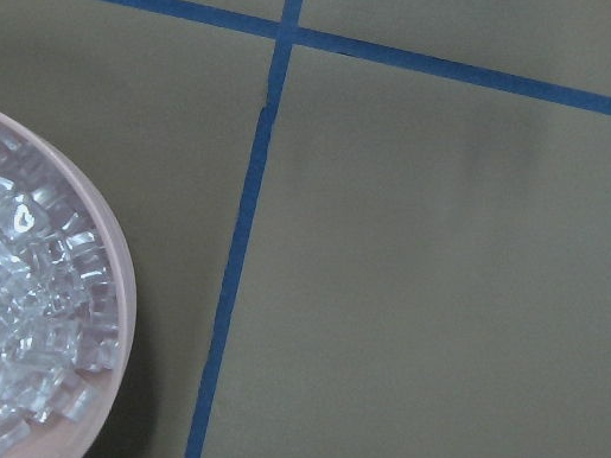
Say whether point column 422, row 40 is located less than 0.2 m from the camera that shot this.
no

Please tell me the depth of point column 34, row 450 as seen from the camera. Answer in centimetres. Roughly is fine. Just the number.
29

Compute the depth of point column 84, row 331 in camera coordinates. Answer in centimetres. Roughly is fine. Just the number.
28

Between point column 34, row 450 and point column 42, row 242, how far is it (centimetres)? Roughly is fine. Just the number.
11

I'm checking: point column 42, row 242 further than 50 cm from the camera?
no

